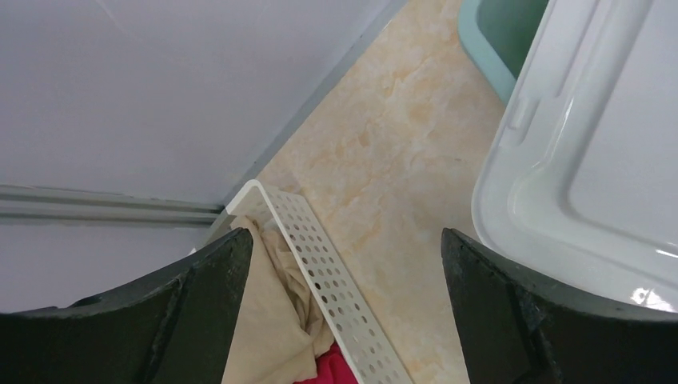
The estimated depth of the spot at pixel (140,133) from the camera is 411 millimeters.
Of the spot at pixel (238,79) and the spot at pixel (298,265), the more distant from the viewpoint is the spot at pixel (238,79).
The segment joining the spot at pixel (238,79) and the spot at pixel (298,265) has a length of 237 millimeters.
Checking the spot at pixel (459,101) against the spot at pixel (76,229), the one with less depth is the spot at pixel (459,101).
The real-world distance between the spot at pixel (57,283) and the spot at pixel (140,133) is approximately 189 millimeters.
